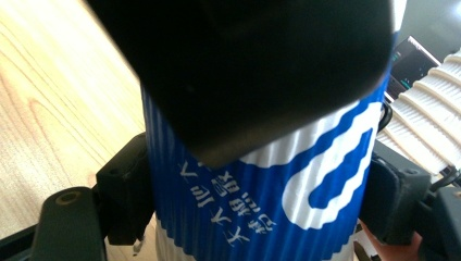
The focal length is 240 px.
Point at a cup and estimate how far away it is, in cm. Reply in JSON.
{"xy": [261, 179], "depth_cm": 5.0}
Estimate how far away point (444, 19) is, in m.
1.761
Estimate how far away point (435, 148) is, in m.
0.199
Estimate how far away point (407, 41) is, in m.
1.719
